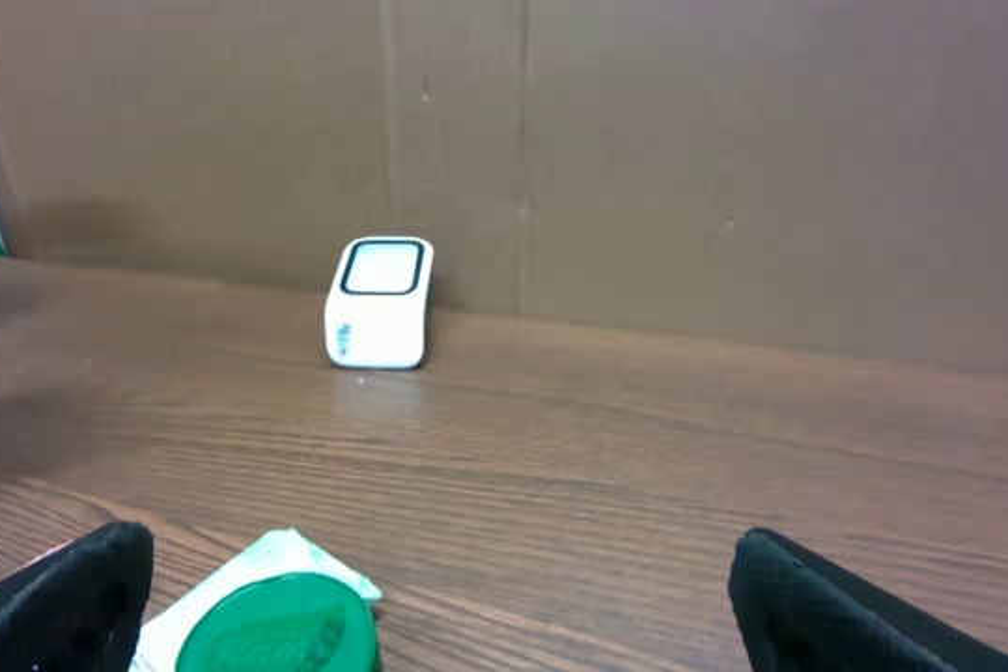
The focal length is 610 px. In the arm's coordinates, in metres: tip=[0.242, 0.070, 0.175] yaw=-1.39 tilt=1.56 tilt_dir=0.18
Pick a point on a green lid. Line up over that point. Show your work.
Green lid: pixel (290, 624)
Where the gripper would land: below the picture
Gap right in the picture ≈ -0.055 m
Gap up in the picture ≈ 0.075 m
Picture right, in the arm's axes = (cos(yaw), sin(yaw)) = (cos(-1.39), sin(-1.39)) = (0.180, -0.984)
Picture up, in the arm's axes = (-sin(yaw), cos(yaw)) = (0.984, 0.180)
Move = gap right × picture right + gap up × picture up = -0.055 × (0.180, -0.984) + 0.075 × (0.984, 0.180) = (0.064, 0.068) m
Goal = tip + move = (0.242, 0.070) + (0.064, 0.068) = (0.306, 0.138) m
Distance to move = √(0.064² + 0.068²) = 0.093 m
Lined up before moving (within 0.02 m)? 0.093 ≥ 0.02, so no
